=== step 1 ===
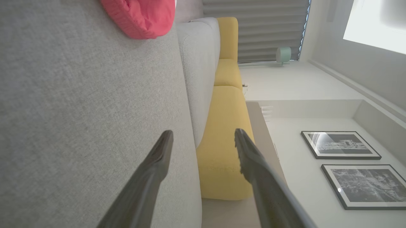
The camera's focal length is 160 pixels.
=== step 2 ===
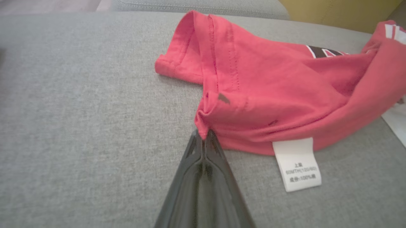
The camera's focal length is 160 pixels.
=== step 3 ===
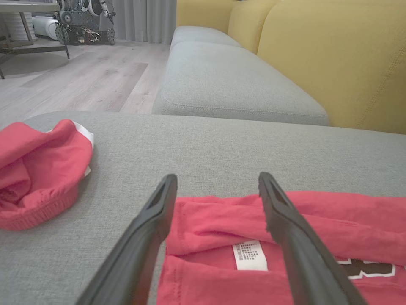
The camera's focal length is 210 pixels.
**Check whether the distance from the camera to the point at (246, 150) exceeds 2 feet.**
no

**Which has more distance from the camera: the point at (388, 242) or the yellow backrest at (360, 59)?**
Farther: the yellow backrest at (360, 59)

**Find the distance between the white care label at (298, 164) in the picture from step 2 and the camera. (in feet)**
I'd estimate 0.3 feet.

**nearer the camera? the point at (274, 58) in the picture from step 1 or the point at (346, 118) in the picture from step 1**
The point at (346, 118) in the picture from step 1 sits closer.

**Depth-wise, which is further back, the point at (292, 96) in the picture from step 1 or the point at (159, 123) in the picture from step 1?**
Looks like the point at (292, 96) in the picture from step 1.

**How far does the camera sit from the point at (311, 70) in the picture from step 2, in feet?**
I'd say 0.4 feet.

